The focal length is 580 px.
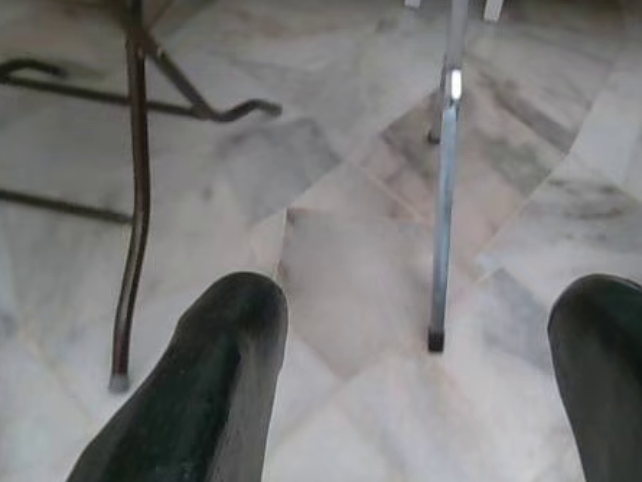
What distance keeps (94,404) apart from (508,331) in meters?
0.581

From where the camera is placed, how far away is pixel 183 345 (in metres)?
0.076

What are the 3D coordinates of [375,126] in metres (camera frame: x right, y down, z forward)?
(0.104, -0.212, 1.100)

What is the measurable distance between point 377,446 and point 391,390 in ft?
0.265

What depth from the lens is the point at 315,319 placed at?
33.12 inches

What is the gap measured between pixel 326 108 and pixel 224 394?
3.603 ft

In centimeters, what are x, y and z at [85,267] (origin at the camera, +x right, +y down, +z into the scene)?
(-35.4, 4.3, 90.9)

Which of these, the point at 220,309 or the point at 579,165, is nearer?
the point at 220,309

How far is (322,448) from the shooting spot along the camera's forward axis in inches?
28.58

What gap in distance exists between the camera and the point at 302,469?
0.710 metres

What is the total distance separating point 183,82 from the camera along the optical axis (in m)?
0.786

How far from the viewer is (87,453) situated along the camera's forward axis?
63 mm

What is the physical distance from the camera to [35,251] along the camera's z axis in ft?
3.045

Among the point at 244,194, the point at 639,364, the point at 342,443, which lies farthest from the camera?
the point at 244,194

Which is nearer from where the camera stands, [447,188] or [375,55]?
[447,188]

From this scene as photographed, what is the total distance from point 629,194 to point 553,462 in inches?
20.93

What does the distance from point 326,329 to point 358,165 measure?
0.337 m

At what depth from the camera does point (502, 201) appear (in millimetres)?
982

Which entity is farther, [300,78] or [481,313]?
[300,78]

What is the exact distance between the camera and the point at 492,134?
1087mm

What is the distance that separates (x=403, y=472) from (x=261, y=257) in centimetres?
38.8

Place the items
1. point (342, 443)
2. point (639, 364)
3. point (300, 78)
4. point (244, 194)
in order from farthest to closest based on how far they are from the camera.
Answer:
point (300, 78)
point (244, 194)
point (342, 443)
point (639, 364)

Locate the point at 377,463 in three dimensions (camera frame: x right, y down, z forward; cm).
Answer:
(7.1, 28.3, 71.0)
